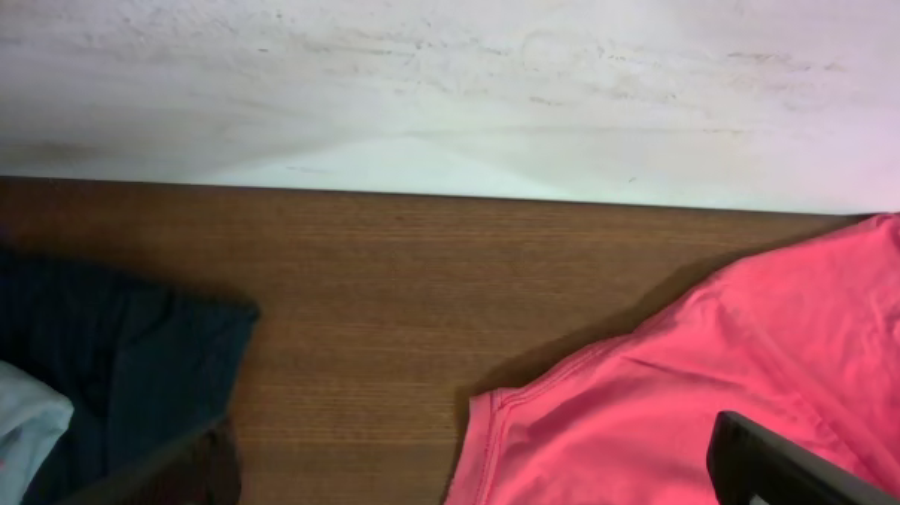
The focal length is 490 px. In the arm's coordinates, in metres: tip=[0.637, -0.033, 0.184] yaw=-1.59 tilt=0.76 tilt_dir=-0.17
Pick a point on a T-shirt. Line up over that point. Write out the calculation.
T-shirt: pixel (802, 343)
Going straight down, the gripper lands at: (427, 423)
Gap right in the image ≈ 0.242 m
Gap up in the image ≈ 0.052 m
Image right, in the arm's axes = (cos(yaw), sin(yaw)) = (cos(-1.59), sin(-1.59)) = (-0.019, -1.000)
Image up, in the arm's axes = (-sin(yaw), cos(yaw)) = (1.000, -0.019)
Move = gap right * image right + gap up * image up = 0.242 * (-0.019, -1.000) + 0.052 * (1.000, -0.019) = (0.047, -0.243) m
New position = tip + move = (0.637, -0.033) + (0.047, -0.243) = (0.684, -0.276) m
Distance to move = sqrt(0.047^2 + (-0.243)^2) = 0.248 m
Lined up already (within 0.02 m)? 0.248 >= 0.02, so no
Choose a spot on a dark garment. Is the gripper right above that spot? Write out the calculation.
Dark garment: pixel (130, 344)
Going straight down, the gripper lands at: (427, 423)
Gap right in the image ≈ -0.139 m
Gap up in the image ≈ 0.033 m
Image right, in the arm's axes = (cos(yaw), sin(yaw)) = (cos(-1.59), sin(-1.59)) = (-0.019, -1.000)
Image up, in the arm's axes = (-sin(yaw), cos(yaw)) = (1.000, -0.019)
Move = gap right * image right + gap up * image up = -0.139 * (-0.019, -1.000) + 0.033 * (1.000, -0.019) = (0.036, 0.138) m
New position = tip + move = (0.637, -0.033) + (0.036, 0.138) = (0.673, 0.105) m
Distance to move = sqrt(0.036^2 + 0.138^2) = 0.143 m
Lined up (within 0.02 m)? 0.143 >= 0.02, so no
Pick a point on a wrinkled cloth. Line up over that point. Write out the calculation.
Wrinkled cloth: pixel (35, 407)
Going straight down, the gripper lands at: (427, 423)
Gap right in the image ≈ -0.164 m
Gap up in the image ≈ 0.006 m
Image right, in the arm's axes = (cos(yaw), sin(yaw)) = (cos(-1.59), sin(-1.59)) = (-0.019, -1.000)
Image up, in the arm's axes = (-sin(yaw), cos(yaw)) = (1.000, -0.019)
Move = gap right * image right + gap up * image up = -0.164 * (-0.019, -1.000) + 0.006 * (1.000, -0.019) = (0.009, 0.164) m
New position = tip + move = (0.637, -0.033) + (0.009, 0.164) = (0.646, 0.131) m
Distance to move = sqrt(0.009^2 + 0.164^2) = 0.164 m
Lined up already (within 0.02 m)? 0.164 >= 0.02, so no
